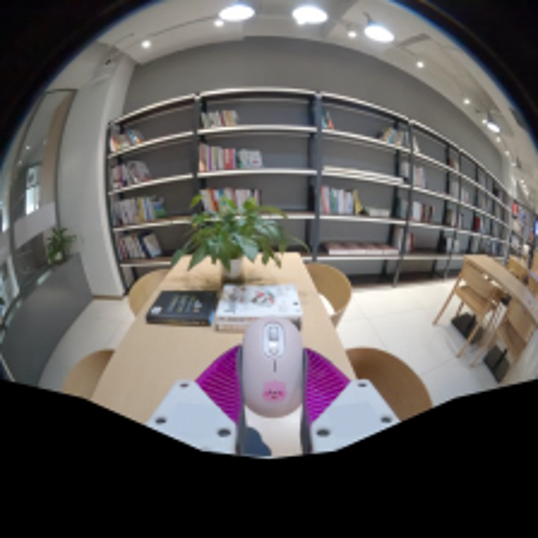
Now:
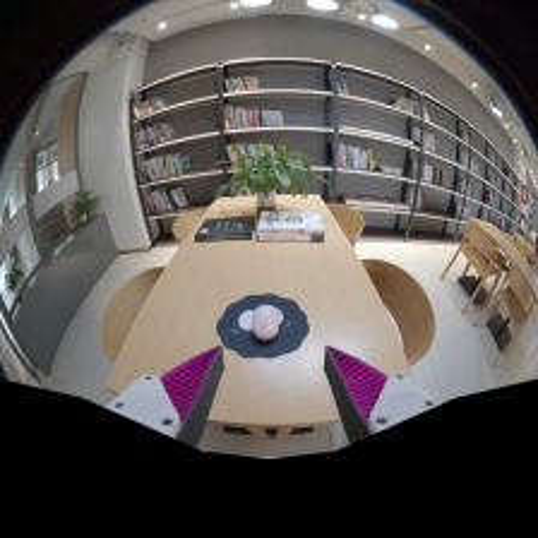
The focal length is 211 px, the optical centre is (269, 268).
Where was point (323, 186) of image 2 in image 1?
[304, 233]
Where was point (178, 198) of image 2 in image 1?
[152, 246]
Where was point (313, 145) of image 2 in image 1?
[294, 189]
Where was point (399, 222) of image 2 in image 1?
[387, 267]
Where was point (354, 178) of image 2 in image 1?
[338, 225]
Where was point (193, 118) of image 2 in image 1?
[168, 158]
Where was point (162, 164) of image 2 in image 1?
[134, 208]
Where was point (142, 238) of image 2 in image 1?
[116, 286]
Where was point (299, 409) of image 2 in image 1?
out of view
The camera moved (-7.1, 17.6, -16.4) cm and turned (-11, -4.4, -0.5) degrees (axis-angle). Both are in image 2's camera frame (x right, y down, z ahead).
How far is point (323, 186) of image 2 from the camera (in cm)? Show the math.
Same point in image 1: (304, 233)
Lens distortion: too large to triangulate
Depth by eye ≈ 233.6 cm
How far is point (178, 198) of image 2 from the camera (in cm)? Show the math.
Same point in image 1: (152, 246)
Lens distortion: too large to triangulate
Depth by eye ≈ 224.0 cm
